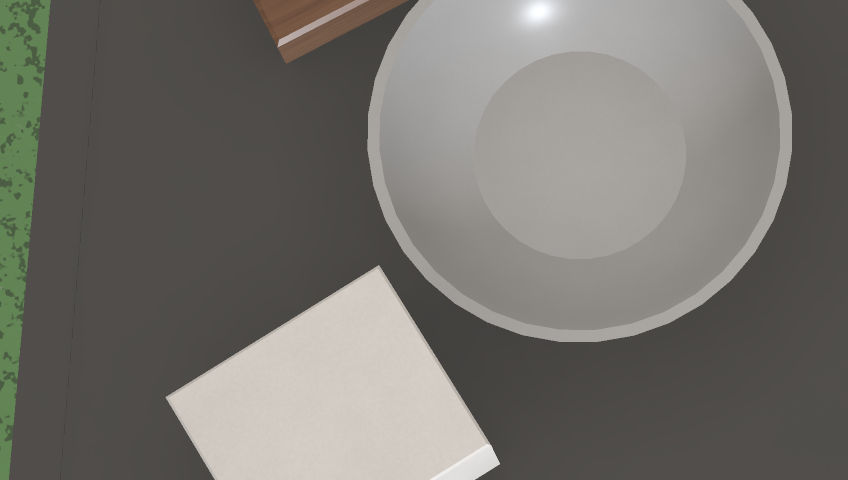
the block at (335, 400) depth estimate: 59.5cm.
the surface at (286, 28) range from camera: 64.9cm.
the bowl at (579, 156) depth: 65.5cm.
3D distance between the block at (335, 400) and the bowl at (579, 156): 10.4cm.
depth of the surface at (496, 230): 65.2cm.
sensor-to-surface at (778, 112) distance: 62.4cm.
the surface at (650, 341) depth from viewpoint: 64.9cm.
the surface at (808, 423) depth estimate: 64.3cm.
